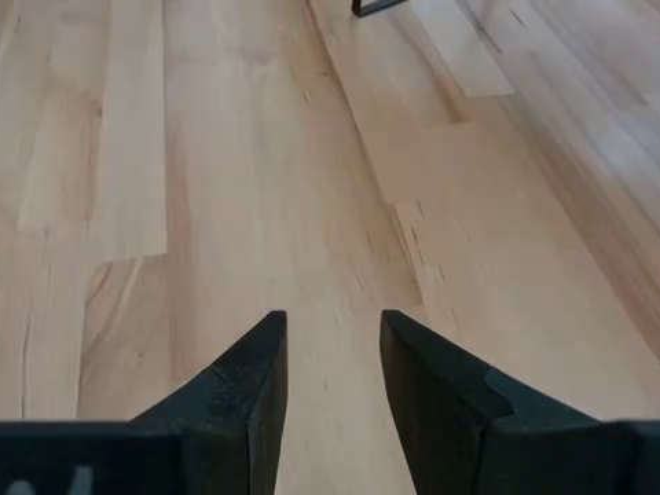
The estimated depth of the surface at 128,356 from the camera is 222 millimetres.
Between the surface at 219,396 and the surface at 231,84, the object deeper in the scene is the surface at 231,84.
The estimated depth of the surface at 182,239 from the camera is 264 millimetres.
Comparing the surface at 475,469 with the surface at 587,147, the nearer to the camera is the surface at 475,469.
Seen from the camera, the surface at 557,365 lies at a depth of 239 millimetres.
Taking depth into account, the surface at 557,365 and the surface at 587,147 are 176 millimetres apart.
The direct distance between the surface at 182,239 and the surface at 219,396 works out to 216 millimetres.
